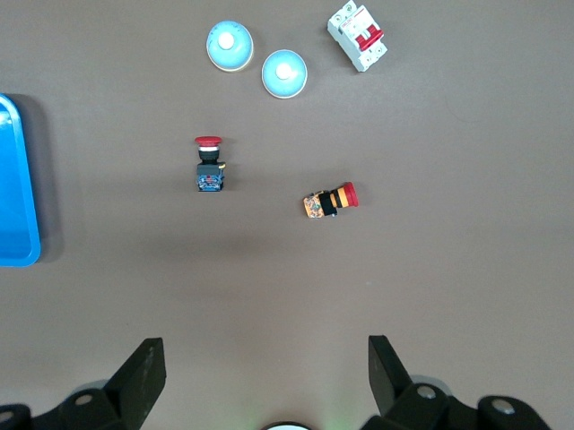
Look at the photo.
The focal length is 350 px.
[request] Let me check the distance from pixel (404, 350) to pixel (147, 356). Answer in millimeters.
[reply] 561 mm
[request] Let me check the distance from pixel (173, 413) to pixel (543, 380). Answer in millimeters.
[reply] 672 mm
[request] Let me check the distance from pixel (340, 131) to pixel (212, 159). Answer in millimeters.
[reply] 190 mm
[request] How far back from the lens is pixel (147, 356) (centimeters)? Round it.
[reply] 13 cm, roughly.
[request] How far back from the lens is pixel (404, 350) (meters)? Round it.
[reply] 0.60 m from the camera.
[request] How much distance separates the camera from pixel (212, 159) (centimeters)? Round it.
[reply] That's 49 cm.
